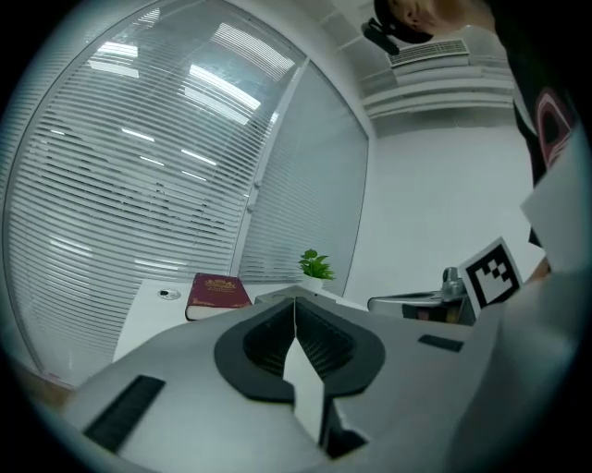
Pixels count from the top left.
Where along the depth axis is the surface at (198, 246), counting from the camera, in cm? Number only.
43.3
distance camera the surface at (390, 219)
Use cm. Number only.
119.9
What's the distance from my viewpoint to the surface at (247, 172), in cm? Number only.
52.7
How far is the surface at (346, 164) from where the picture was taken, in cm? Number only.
105.2
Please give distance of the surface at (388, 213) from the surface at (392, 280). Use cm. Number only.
63.8
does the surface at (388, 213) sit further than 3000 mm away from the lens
No
